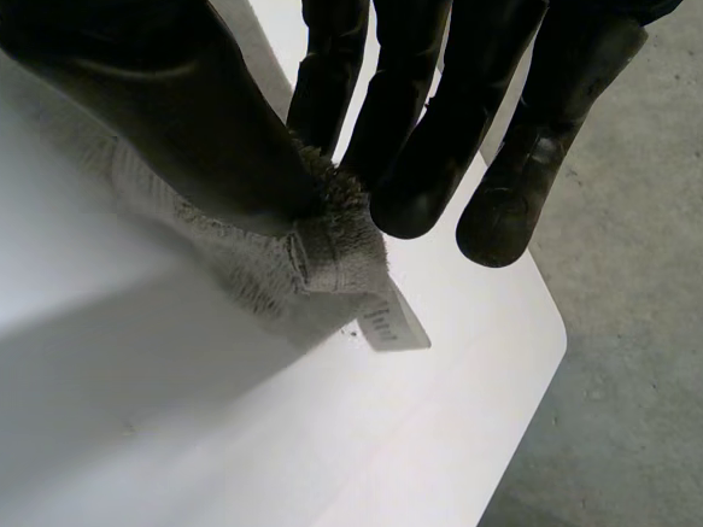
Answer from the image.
Determine whether the point at (660, 352) or the point at (514, 372) is closer to the camera.
[A] the point at (514, 372)
[B] the point at (660, 352)
A
What distance is there between the point at (645, 133) and the point at (639, 448)?
[A] 49.2 centimeters
[B] 31.8 centimeters
[C] 76.0 centimeters
A
What's the distance from my viewpoint to the point at (645, 133)?
[A] 25.8 centimeters
[B] 62.5 centimeters
[C] 16.6 centimeters
[D] 40.2 centimeters
B
what depth is the point at (598, 230) at
[A] 32.2 centimeters
[B] 69.4 centimeters
B
How far off is the point at (578, 157) from whoever took this picture?
[A] 96.1 centimeters
[B] 34.0 centimeters
[C] 48.0 centimeters
[D] 68.0 centimeters
D
From the camera's point of view, which is nearer: the point at (639, 448) or the point at (679, 204)?
[A] the point at (679, 204)
[B] the point at (639, 448)
A
